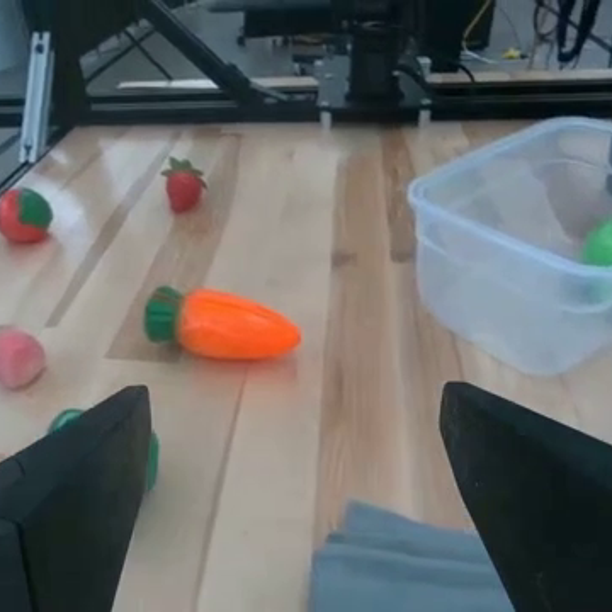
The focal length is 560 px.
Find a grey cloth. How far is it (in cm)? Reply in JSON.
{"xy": [396, 563], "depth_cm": 21.6}
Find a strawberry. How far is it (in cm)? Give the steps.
Location: (184, 175)
Endpoints: (179, 160), (191, 208)
Apparent size = sqrt((191 - 179)**2 + (208 - 160)**2) = 49 px
Physical size ~ 4.2 cm
Depth = focal length * physical size / apparent size = 560 * 4.2 / 49 = 48.0 cm
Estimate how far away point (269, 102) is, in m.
0.631
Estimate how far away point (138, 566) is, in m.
0.232
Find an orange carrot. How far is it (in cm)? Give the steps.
Location: (226, 328)
Endpoints: (144, 310), (298, 341)
Apparent size = sqrt((298 - 144)**2 + (341 - 310)**2) = 157 px
Physical size ~ 9.0 cm
Depth = focal length * physical size / apparent size = 560 * 9.0 / 157 = 32.1 cm
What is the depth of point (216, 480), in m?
0.265
